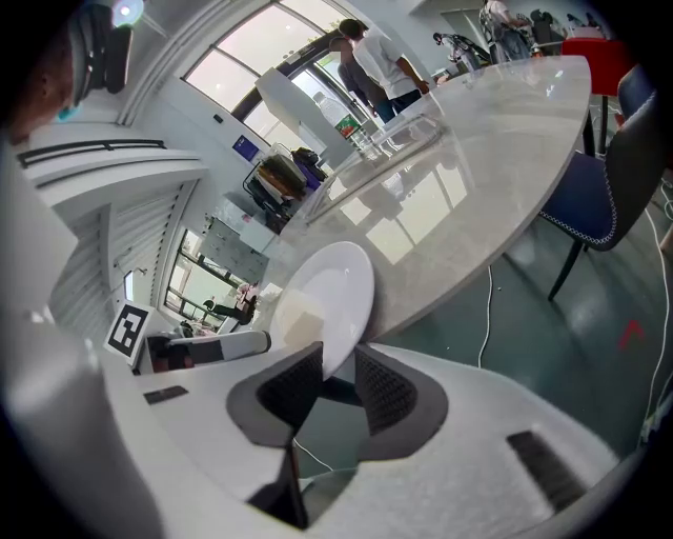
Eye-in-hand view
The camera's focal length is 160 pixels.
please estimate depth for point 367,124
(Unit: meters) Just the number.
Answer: 1.412
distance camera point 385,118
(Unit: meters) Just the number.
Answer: 1.388
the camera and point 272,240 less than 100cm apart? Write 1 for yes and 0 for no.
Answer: 0
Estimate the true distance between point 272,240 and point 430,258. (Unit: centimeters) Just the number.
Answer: 293.7
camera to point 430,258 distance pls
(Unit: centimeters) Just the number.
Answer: 10.2
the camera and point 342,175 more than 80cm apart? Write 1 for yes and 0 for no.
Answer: 0
